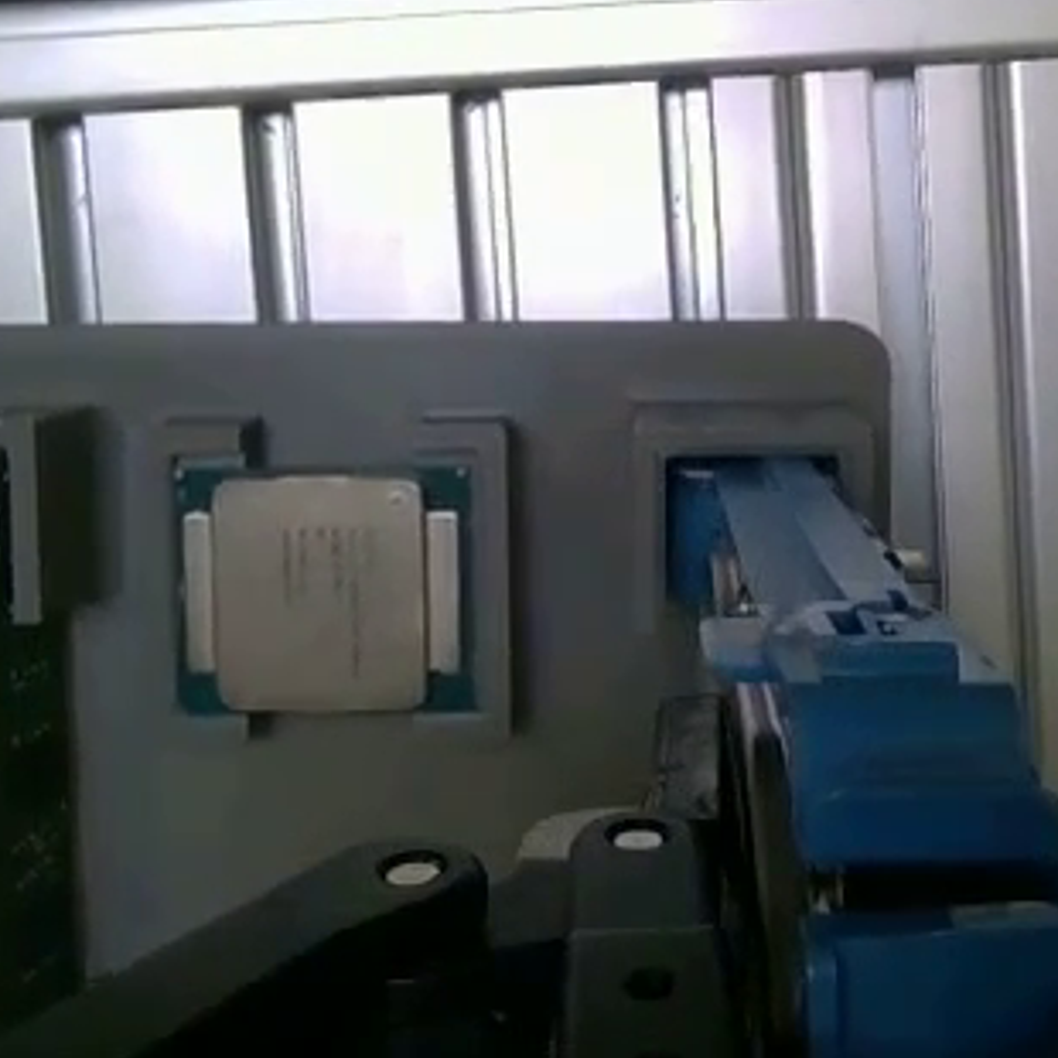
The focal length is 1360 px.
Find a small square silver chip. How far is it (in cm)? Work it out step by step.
Location: (315, 551)
Endpoints: (319, 476), (319, 711)
Apparent size = 711 - 476 = 235 px
Physical size ≈ 4.2 cm
Depth = focal length * physical size / apparent size = 1360 * 4.2 / 235 = 24.3 cm
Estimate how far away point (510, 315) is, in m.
0.256
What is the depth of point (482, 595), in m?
0.241
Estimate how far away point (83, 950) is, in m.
0.247
